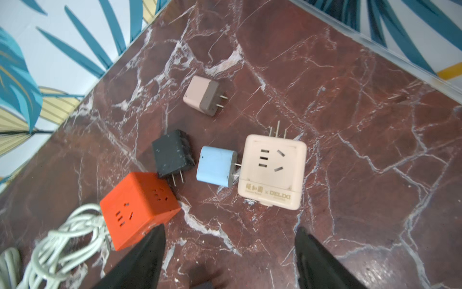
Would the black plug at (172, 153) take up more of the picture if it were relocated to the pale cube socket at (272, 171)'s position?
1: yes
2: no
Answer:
1
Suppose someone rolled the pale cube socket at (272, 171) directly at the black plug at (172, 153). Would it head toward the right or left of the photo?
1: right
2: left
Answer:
2
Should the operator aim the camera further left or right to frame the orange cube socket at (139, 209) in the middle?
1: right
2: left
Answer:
2
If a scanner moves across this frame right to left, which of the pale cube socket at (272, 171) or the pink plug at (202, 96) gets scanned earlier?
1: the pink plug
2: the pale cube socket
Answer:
2
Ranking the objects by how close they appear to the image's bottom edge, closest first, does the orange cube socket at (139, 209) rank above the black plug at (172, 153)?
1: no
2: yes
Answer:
2
